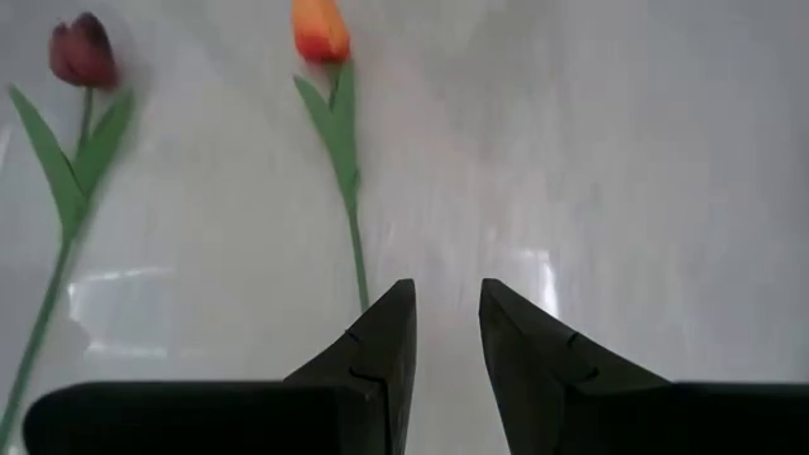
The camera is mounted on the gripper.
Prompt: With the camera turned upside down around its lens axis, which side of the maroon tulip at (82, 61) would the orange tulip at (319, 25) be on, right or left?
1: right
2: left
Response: 2: left

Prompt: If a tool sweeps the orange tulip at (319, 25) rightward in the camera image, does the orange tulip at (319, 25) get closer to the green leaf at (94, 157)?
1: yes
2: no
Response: 2: no

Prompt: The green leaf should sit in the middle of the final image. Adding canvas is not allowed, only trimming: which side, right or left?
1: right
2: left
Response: 1: right

